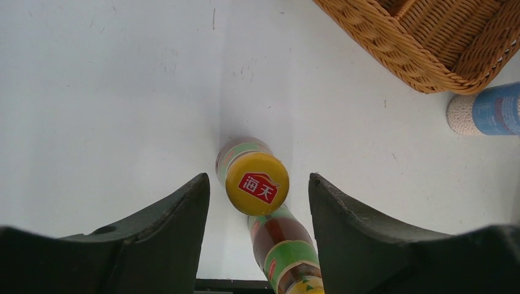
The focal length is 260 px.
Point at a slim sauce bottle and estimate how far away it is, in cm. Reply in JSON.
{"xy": [286, 256], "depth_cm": 17.8}
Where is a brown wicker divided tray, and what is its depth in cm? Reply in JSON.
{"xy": [443, 42], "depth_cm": 34.0}
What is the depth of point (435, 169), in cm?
35.3
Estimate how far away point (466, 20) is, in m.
0.34
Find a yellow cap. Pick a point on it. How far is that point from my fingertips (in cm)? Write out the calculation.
Where the fingertips would meet: at (258, 179), depth: about 14.9 cm
Yellow cap: at (257, 179), depth: about 13.2 cm
Ahead = object depth - fingertip depth = 13.2 - 14.9 = -1.7 cm
Right of the fingertips: about -0.1 cm
Down from the fingertips: about -0.2 cm
Straight-line distance = sqrt(ahead^2 + right^2 + down^2) = sqrt((-1.7)^2 + (-0.1)^2 + (-0.2)^2) = 1.7 cm
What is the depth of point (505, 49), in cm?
29.3
